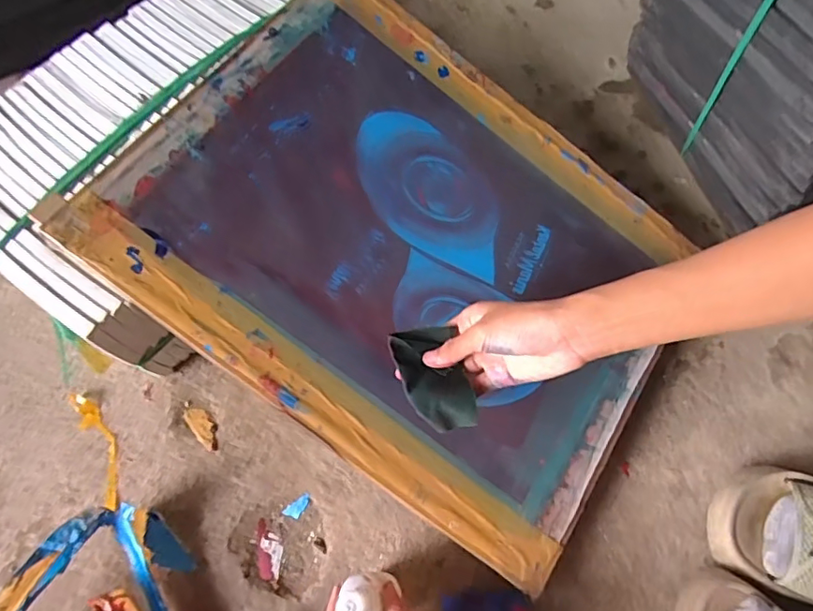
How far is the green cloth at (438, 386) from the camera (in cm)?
41.1
